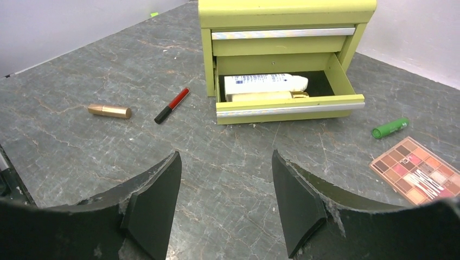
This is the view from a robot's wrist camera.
If paper is unrolled rightward across the image from beyond both, which of the white bottle near (243, 84) or the pink-brown palette vanishes under it second? Format: JSON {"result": "the pink-brown palette"}
Looking at a see-through print of this image from behind, is the pink-brown palette to the left or right of the white bottle near (243, 84)? Format: JSON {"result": "left"}
